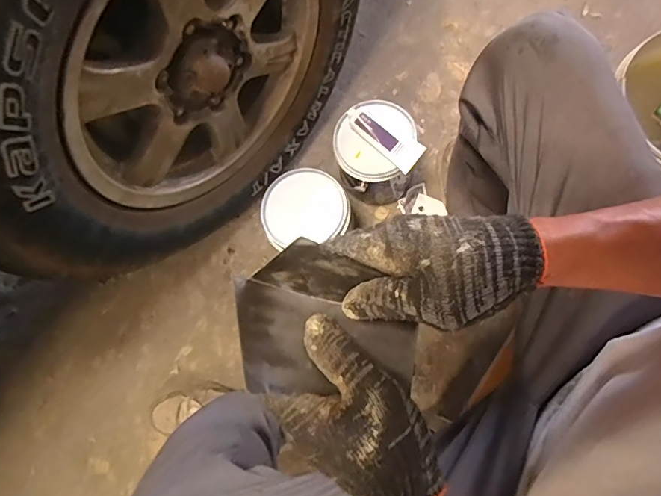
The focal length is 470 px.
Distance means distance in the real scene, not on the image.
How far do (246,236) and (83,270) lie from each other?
357 millimetres

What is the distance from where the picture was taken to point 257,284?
0.32 metres

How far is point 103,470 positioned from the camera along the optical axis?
2.945 feet

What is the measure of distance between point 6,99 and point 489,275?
41.8 centimetres

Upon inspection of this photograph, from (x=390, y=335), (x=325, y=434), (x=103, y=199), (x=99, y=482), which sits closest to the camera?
(x=325, y=434)

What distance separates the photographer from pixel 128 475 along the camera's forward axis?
2.931ft

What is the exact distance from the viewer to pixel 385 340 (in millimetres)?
332

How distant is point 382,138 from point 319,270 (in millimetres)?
522

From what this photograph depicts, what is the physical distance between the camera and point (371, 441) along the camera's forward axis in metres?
0.28

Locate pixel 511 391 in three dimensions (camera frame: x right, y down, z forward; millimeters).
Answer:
(172, 135, 439)

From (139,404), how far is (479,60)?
83.3 centimetres

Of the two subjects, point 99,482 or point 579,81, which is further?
point 99,482

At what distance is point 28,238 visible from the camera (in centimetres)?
54.1

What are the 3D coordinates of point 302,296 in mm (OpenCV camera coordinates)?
(-18, 32, 326)

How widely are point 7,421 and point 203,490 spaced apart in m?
0.70

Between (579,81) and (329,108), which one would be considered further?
(329,108)

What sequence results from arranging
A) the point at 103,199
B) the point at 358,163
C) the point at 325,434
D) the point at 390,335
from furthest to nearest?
the point at 358,163 → the point at 103,199 → the point at 390,335 → the point at 325,434

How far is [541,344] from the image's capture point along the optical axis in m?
0.45

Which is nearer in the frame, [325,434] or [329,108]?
[325,434]

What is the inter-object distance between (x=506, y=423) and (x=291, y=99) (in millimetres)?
640

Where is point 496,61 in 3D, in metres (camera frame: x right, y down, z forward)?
(0.169, -0.190, 0.449)

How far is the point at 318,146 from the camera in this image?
966 millimetres

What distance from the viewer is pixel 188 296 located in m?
0.93
